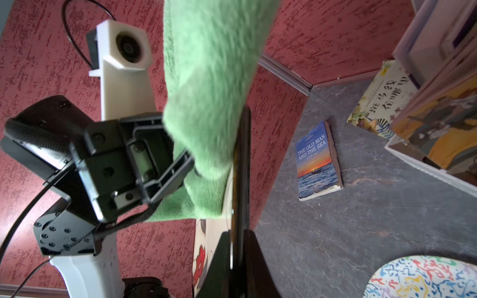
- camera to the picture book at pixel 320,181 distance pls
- Roughly 49.0 cm.
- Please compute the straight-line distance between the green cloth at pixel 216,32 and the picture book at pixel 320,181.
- Straight line: 52.5 cm.
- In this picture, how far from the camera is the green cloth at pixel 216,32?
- 4.9 cm or so.
